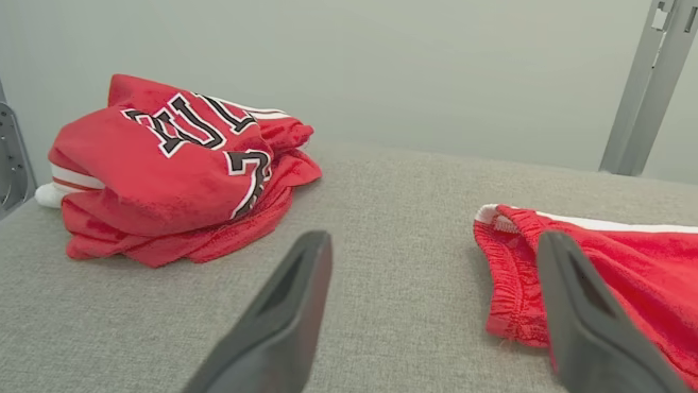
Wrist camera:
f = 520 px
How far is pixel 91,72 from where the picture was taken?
~0.862 metres.

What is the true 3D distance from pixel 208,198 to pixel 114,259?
~0.081 metres.

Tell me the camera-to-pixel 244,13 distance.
~0.786 metres.

